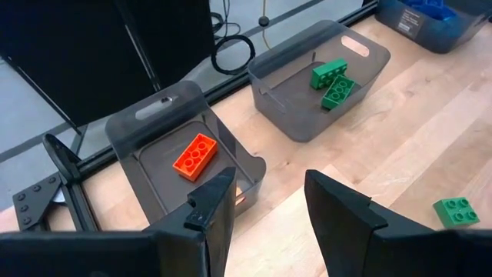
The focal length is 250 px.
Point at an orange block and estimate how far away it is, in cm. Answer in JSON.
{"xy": [197, 155], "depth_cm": 36.6}
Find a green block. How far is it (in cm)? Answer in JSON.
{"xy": [453, 208], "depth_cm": 30.9}
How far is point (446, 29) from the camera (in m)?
0.468
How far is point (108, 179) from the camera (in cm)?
37.6
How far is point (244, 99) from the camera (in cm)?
44.9
